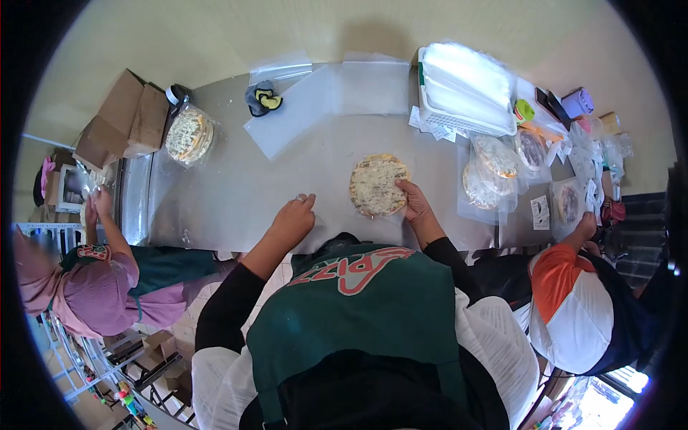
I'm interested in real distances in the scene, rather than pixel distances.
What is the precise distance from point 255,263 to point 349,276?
7.81 inches

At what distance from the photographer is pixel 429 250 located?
442mm

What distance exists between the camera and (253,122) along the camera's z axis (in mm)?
565

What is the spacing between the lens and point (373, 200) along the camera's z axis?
0.51m

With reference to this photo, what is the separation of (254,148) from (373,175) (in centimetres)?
35.2

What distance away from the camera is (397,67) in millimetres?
562

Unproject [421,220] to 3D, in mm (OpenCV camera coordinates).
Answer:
(164, 7, 475)

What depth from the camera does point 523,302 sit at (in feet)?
1.59

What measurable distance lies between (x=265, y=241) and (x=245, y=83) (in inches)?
22.17

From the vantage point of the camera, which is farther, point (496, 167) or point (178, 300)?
point (178, 300)

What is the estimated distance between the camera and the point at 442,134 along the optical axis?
0.57 metres

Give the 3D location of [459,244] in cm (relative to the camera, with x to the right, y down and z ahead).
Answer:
(31.2, 7.7, 55.8)

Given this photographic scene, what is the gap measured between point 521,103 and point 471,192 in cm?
33.8

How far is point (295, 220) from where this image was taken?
0.39m

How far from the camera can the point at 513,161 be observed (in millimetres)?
496

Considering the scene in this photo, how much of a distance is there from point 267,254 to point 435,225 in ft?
1.16

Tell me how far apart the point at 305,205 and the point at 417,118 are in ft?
1.36

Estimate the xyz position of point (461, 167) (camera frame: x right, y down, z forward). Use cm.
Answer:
(32.3, -14.1, 55.3)

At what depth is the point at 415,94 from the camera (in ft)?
1.85

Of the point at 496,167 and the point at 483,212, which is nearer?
the point at 496,167
